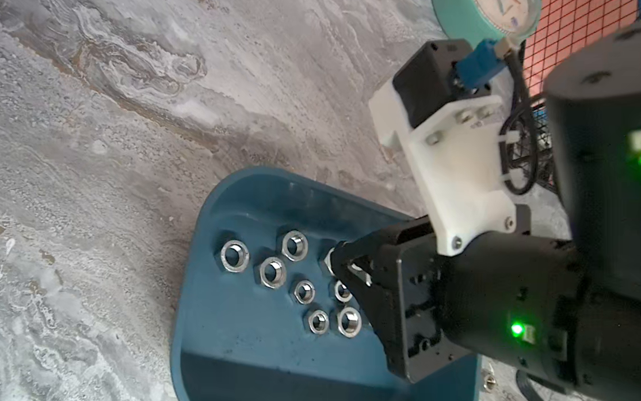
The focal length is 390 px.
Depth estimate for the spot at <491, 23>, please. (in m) Roughly 0.460 metres.
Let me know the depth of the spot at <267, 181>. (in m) About 0.263 metres.
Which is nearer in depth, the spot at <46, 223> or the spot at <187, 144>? The spot at <46, 223> is nearer.
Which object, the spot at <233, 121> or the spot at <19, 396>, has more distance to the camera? The spot at <233, 121>, it's more distant.
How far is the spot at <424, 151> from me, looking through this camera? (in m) The depth is 0.199 metres.
